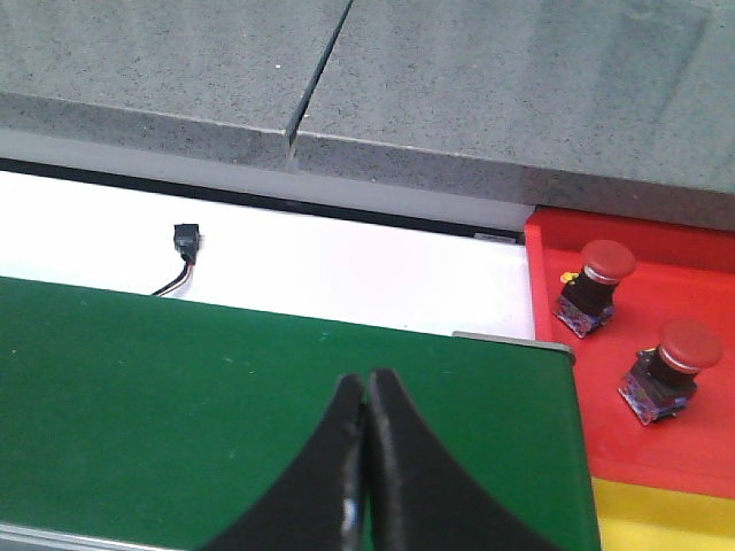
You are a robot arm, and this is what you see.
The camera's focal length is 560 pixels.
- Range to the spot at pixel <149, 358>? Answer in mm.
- 344 mm
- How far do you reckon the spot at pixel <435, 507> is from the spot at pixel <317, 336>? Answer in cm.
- 29.7 cm
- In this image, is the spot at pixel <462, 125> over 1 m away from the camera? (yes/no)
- no
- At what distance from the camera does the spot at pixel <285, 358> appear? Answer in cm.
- 35.0 cm
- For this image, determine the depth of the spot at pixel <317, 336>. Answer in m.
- 0.362 m
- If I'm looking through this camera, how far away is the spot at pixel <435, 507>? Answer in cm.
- 6.8 cm
